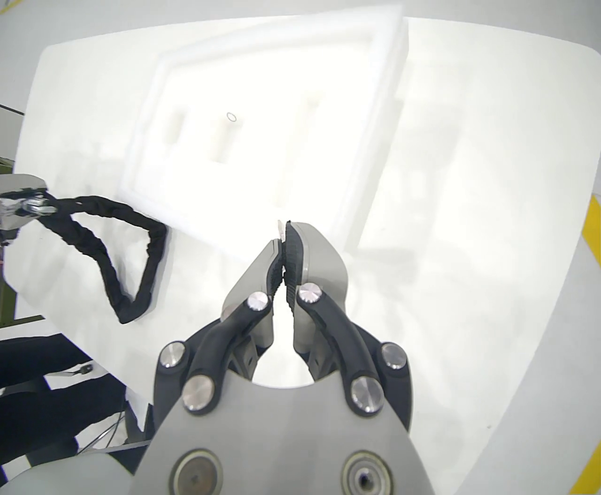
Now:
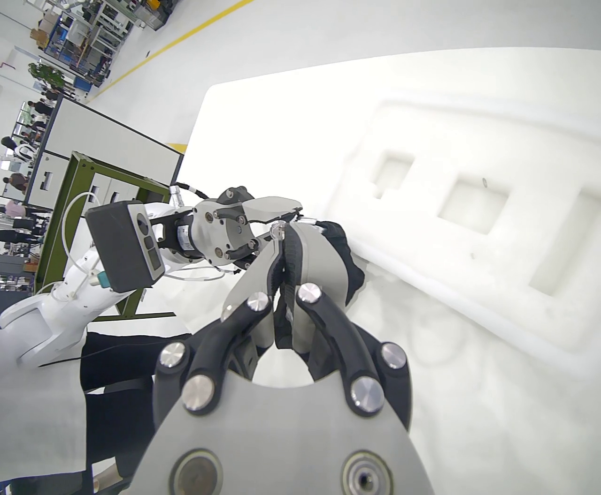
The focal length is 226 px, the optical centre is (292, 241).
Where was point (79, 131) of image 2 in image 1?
out of view
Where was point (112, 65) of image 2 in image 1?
out of view
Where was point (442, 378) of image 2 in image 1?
hidden
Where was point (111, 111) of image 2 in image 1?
out of view
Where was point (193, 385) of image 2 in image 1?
on the gripper
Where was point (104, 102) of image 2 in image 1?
out of view
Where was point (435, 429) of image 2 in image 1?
hidden
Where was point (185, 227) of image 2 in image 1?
out of view
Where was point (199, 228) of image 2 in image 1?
out of view
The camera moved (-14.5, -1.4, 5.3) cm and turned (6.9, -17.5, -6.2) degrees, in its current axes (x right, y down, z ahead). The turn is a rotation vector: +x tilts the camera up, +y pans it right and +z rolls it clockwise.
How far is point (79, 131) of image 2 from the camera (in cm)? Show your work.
Match in image 1: out of view, so can't triangulate
Estimated depth: about 145.6 cm
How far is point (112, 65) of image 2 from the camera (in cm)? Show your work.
Match in image 1: out of view, so can't triangulate
Estimated depth: about 458.0 cm
